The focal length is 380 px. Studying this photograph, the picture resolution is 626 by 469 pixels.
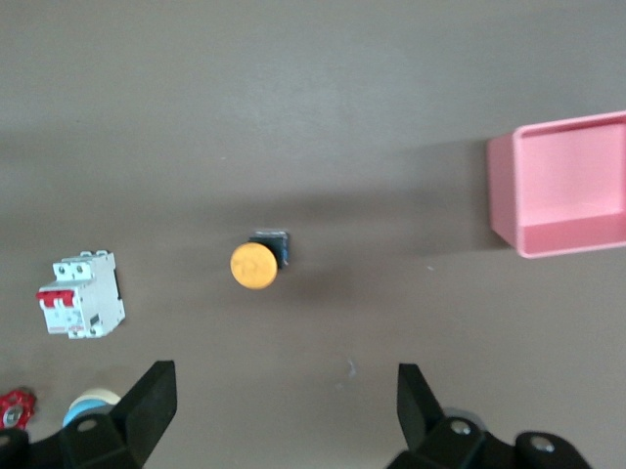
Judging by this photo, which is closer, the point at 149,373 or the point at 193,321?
the point at 149,373

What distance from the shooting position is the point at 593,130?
358 mm

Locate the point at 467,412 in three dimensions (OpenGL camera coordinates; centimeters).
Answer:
(17.3, -20.2, -42.8)

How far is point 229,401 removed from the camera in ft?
1.412

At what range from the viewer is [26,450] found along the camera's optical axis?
101 millimetres

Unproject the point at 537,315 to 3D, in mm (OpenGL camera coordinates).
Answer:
(237, -85, -402)

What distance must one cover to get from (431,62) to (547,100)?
0.382ft

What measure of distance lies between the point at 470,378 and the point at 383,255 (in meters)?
0.175

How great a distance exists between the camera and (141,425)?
0.120 meters

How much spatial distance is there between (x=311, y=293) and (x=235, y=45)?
0.254 meters

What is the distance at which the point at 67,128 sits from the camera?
368 mm

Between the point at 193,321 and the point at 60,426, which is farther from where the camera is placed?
the point at 60,426

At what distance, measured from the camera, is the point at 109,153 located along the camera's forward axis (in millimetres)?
373

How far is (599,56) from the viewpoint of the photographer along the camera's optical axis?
346 millimetres

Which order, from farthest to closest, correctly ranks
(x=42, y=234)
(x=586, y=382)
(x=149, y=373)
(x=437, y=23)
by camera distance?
(x=586, y=382)
(x=42, y=234)
(x=437, y=23)
(x=149, y=373)

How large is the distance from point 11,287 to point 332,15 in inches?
17.08

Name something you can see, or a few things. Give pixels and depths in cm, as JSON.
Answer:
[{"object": "pink box", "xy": [572, 237], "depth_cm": 33.8}, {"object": "yellow button", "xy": [256, 265], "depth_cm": 31.3}]

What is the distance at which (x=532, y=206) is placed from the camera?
375mm
